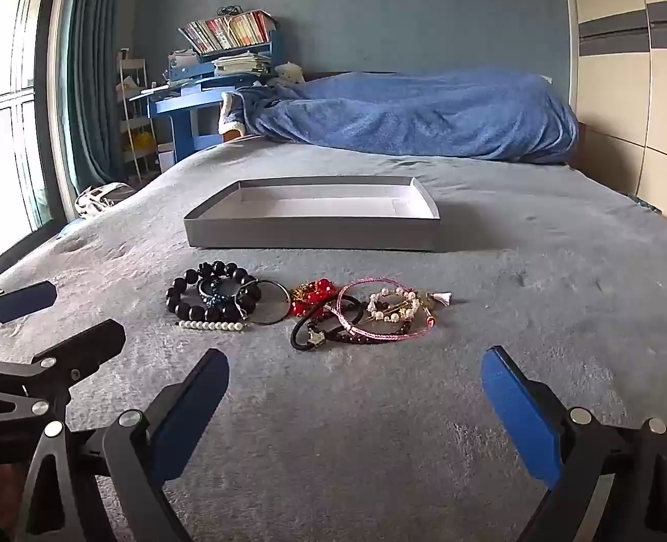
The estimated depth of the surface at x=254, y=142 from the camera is forty-one inches.
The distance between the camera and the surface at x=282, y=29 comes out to sixty inches.
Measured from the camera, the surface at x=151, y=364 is seven inches away.
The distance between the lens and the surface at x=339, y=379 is seven inches.
